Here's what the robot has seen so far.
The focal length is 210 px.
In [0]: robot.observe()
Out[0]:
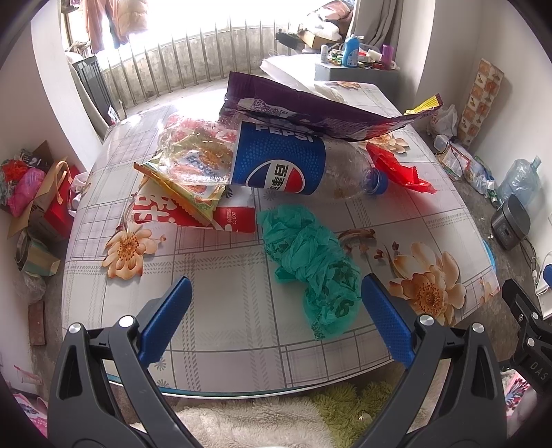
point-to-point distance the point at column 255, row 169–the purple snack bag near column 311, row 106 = 7.9 centimetres
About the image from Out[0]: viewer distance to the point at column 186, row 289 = 10.0 centimetres
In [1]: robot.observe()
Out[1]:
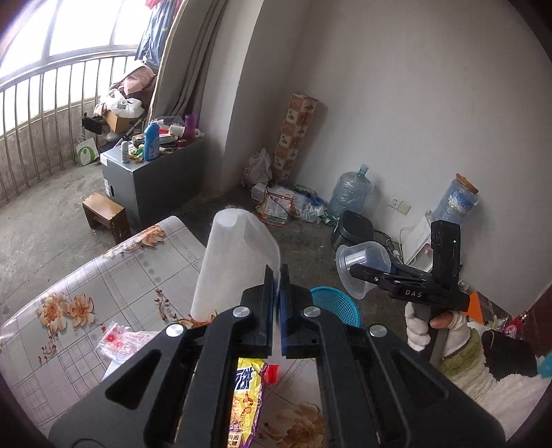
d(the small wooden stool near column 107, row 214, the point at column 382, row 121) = 185.5 centimetres
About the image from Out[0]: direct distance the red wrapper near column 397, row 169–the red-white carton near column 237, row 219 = 20.7 centimetres
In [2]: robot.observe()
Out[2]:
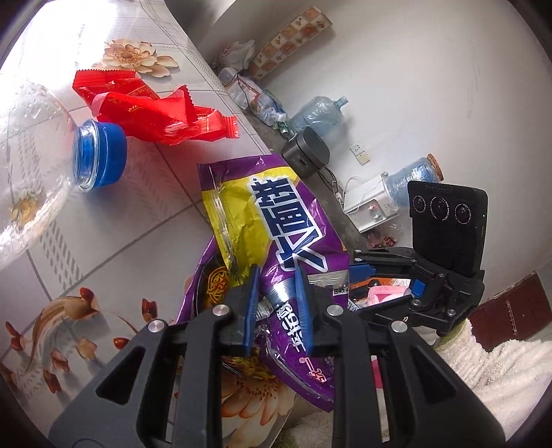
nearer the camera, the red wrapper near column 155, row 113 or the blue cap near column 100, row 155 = the blue cap
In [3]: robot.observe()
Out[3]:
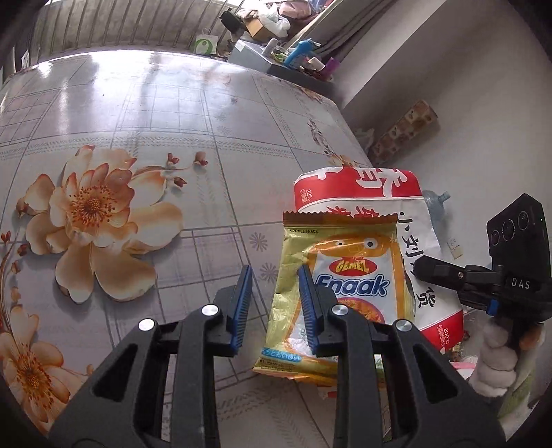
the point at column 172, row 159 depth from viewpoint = 15.4 centimetres
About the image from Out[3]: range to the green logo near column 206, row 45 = 143.3 centimetres
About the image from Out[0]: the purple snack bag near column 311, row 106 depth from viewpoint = 10.7 centimetres
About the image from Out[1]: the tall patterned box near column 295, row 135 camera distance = 147.2 centimetres
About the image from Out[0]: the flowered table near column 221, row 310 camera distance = 17.3 centimetres
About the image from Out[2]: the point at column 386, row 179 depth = 147.2 centimetres
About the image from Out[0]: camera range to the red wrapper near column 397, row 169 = 23.7 centimetres
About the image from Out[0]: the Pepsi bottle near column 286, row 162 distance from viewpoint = 17.6 centimetres
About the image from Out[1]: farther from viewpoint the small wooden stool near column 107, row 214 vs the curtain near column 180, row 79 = the curtain
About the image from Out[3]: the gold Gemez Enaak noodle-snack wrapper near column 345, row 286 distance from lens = 9.5 centimetres
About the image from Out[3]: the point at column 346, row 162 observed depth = 32.3 centimetres
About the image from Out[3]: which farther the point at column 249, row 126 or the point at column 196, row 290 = the point at column 249, row 126
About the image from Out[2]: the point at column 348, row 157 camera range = 160.1 centimetres
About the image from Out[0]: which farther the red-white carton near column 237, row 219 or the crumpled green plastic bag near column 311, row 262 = the red-white carton
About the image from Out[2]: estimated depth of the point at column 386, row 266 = 18.6 centimetres
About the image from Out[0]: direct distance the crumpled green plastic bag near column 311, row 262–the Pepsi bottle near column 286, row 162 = 8.5 centimetres
